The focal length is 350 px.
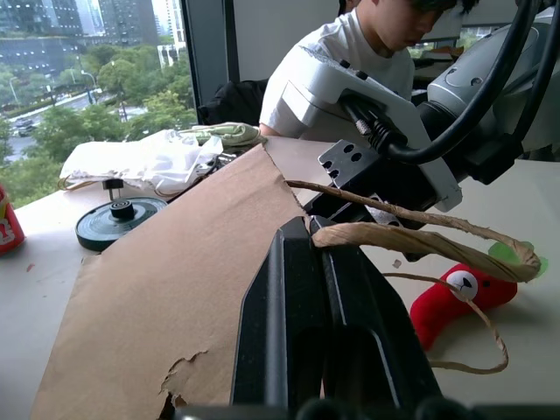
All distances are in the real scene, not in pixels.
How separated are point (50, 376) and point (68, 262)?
281 mm

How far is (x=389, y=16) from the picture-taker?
812 mm

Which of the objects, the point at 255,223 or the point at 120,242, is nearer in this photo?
the point at 255,223

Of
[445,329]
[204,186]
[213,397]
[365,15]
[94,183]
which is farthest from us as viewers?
[365,15]

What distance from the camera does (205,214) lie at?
0.517 feet

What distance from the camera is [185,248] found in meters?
0.150

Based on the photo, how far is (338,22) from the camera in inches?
34.15

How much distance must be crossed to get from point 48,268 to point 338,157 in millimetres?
359

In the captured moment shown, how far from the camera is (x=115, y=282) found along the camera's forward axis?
16.7 cm

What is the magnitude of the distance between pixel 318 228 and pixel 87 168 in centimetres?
56.1

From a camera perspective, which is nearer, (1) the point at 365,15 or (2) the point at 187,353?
(2) the point at 187,353

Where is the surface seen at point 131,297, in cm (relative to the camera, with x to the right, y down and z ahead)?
(-6.4, 3.7, 14.9)

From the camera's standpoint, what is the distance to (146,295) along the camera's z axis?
5.65 inches

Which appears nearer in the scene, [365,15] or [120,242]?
[120,242]

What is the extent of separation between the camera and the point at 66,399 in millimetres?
129

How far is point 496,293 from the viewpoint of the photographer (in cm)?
27.8

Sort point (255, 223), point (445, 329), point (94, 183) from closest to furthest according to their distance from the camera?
1. point (255, 223)
2. point (445, 329)
3. point (94, 183)

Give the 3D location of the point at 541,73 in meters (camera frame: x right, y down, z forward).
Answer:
(0.118, -0.063, 0.154)

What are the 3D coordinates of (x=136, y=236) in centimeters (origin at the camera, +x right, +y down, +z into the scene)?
(-7.8, 1.3, 18.8)

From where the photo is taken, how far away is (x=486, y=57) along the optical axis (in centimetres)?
18.7

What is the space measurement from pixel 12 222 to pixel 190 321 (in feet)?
1.325

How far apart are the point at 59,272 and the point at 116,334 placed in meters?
0.293

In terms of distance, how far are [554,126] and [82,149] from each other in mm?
617
